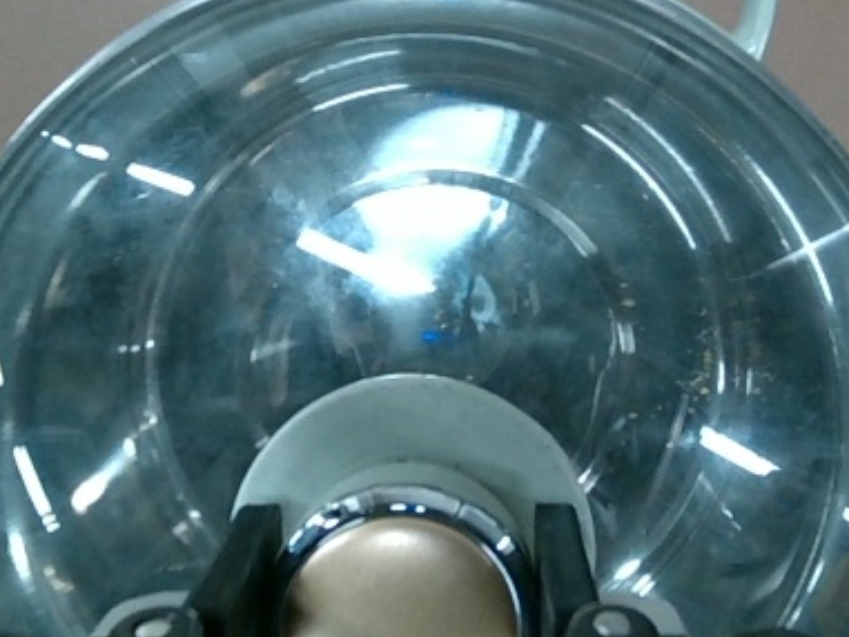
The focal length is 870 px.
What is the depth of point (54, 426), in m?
0.203
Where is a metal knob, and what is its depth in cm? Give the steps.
Location: (402, 626)
Opposite edges: (284, 630), (520, 630)
Apparent span = 520 - 284 = 236 px
Real span ~ 3.8 cm
Depth = focal length * real span / apparent span = 870 * 3.8 / 236 = 14.0 cm
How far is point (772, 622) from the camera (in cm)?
19.7
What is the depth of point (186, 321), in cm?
20.6
